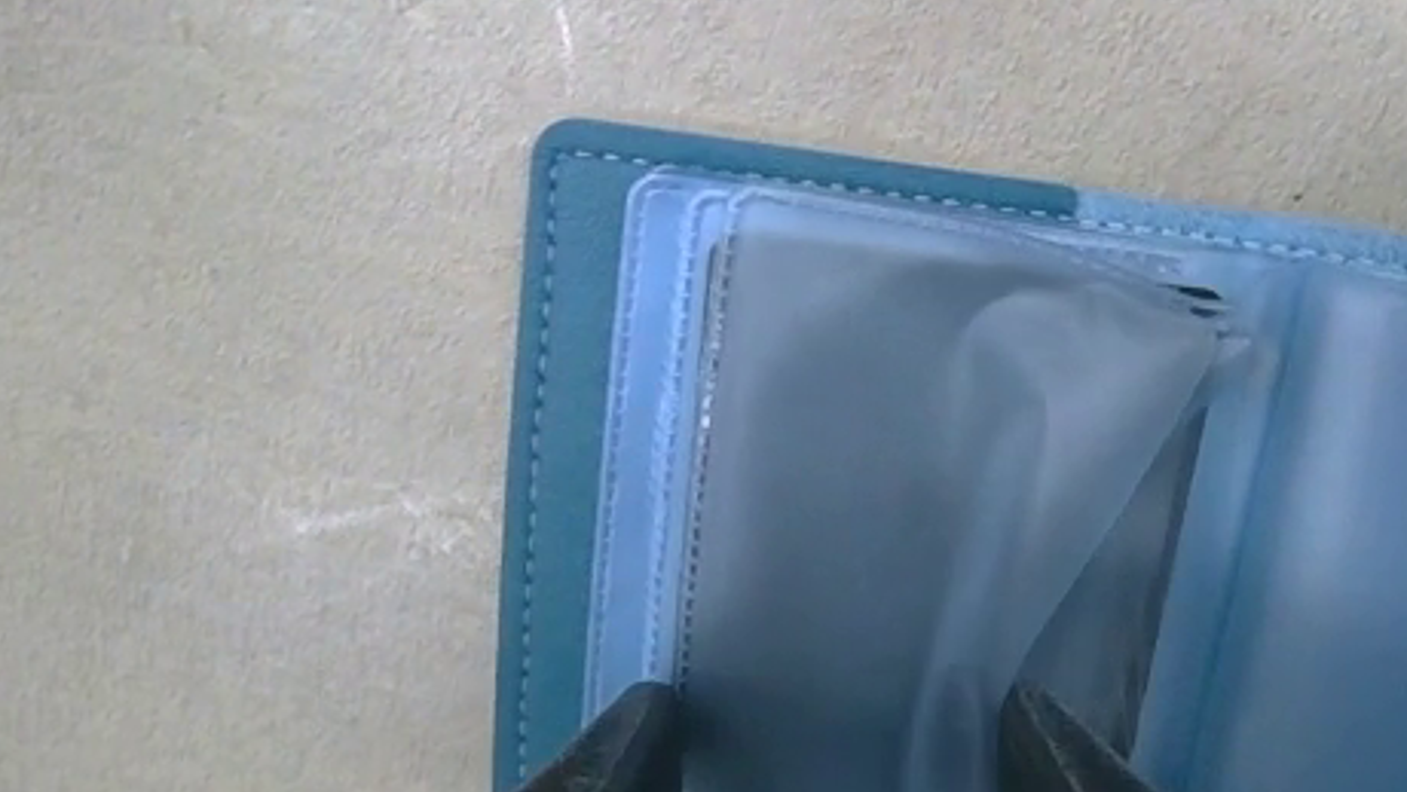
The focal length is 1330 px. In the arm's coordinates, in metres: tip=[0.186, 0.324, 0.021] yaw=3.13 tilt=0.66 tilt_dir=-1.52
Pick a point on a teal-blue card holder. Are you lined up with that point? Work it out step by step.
Teal-blue card holder: at (573, 432)
Going straight down, the gripper lands at: (839, 693)
Error right in the picture ≈ -0.030 m
Error up in the picture ≈ 0.031 m
Picture right, in the arm's axes = (cos(yaw), sin(yaw)) = (cos(3.13), sin(3.13)) = (-1.000, 0.012)
Picture up, in the arm's axes = (-sin(yaw), cos(yaw)) = (-0.012, -1.000)
Move = error right · picture right + error up · picture up = -0.030 · (-1.000, 0.012) + 0.031 · (-0.012, -1.000) = (0.030, -0.031) m
Target = tip + move = (0.186, 0.324) + (0.030, -0.031) = (0.216, 0.293) m
Distance to move = √(0.030² + (-0.031)²) = 0.043 m
Lined up (within 0.02 m)? 0.043 ≥ 0.02, so no
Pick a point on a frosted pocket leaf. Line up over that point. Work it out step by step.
Frosted pocket leaf: at (906, 524)
Going straight down, the gripper lands at: (839, 693)
Error right in the picture ≈ 0.008 m
Error up in the picture ≈ 0.021 m
Picture right, in the arm's axes = (cos(yaw), sin(yaw)) = (cos(3.13), sin(3.13)) = (-1.000, 0.012)
Picture up, in the arm's axes = (-sin(yaw), cos(yaw)) = (-0.012, -1.000)
Move = error right · picture right + error up · picture up = 0.008 · (-1.000, 0.012) + 0.021 · (-0.012, -1.000) = (-0.008, -0.021) m
Target = tip + move = (0.186, 0.324) + (-0.008, -0.021) = (0.178, 0.303) m
Distance to move = √((-0.008)² + (-0.021)²) = 0.022 m
Lined up to begin with (within 0.02 m)? 0.022 ≥ 0.02, so no
